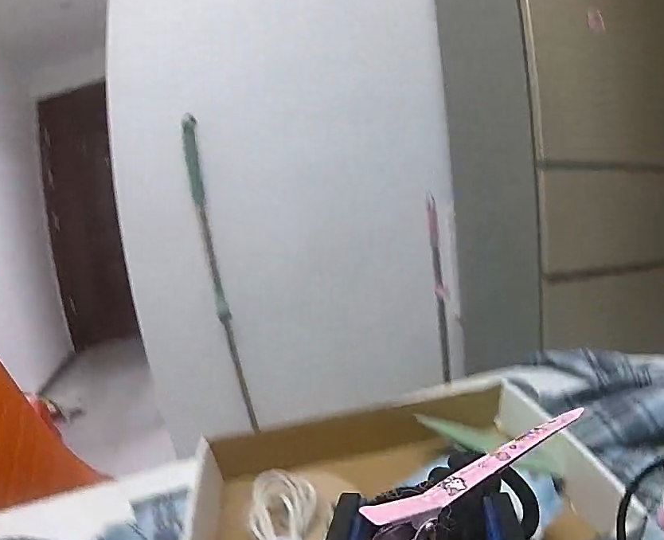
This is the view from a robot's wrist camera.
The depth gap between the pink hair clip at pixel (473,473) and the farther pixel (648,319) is 37.4 inches.
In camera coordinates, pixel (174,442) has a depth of 54.2 inches.
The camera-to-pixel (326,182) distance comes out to 54.0 inches.
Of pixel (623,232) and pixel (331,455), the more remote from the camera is pixel (623,232).
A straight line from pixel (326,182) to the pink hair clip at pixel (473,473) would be 50.8 inches long.
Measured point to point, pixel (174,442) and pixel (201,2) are 50.6 inches apart.
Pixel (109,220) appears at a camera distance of 143.0 inches.
